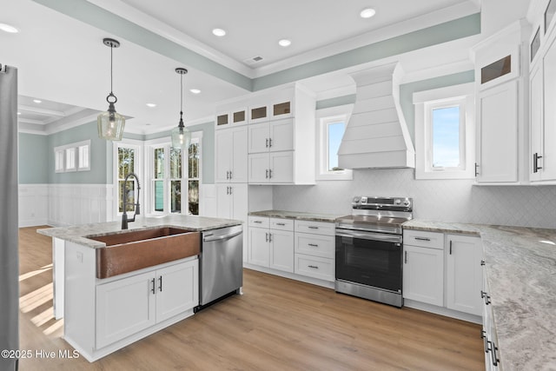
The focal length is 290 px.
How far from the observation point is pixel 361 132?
367cm

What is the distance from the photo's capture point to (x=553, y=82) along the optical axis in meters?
1.83

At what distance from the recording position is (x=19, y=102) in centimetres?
672

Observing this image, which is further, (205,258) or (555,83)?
(205,258)

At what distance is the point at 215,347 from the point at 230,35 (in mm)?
3153

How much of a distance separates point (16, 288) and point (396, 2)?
345cm

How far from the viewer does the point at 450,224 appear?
3.25 m

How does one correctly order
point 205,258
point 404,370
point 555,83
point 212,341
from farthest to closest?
point 205,258, point 212,341, point 404,370, point 555,83

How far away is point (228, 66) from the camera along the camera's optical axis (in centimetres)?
397

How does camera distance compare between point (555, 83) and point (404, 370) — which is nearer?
point (555, 83)

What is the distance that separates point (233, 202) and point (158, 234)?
5.59ft

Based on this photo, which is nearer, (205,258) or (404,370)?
(404,370)

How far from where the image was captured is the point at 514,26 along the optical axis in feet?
8.17

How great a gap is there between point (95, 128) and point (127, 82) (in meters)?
3.93

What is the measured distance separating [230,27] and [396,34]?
5.82 ft

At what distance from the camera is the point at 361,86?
12.1 ft

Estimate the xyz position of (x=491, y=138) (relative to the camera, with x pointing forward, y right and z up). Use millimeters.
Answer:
(2760, 2002, 440)

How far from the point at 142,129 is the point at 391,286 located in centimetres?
670

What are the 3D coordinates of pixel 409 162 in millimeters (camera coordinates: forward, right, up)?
(3492, 1564, 279)

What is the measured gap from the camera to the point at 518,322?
894 mm

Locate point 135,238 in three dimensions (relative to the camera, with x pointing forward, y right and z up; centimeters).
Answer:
(299, -145, -54)

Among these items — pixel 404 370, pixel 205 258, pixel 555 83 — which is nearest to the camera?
pixel 555 83

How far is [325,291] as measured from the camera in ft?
12.3
